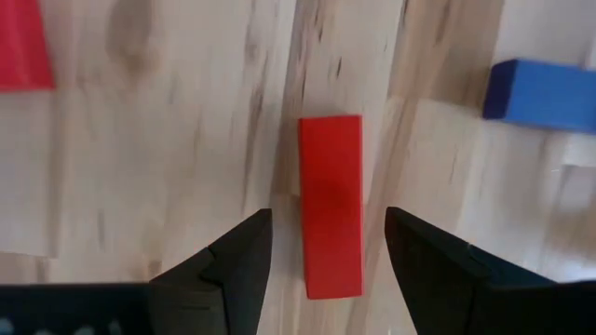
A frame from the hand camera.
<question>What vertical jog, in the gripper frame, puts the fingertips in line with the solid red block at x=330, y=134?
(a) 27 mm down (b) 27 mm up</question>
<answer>b</answer>
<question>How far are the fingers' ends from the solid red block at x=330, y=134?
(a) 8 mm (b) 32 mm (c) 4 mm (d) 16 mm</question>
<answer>b</answer>
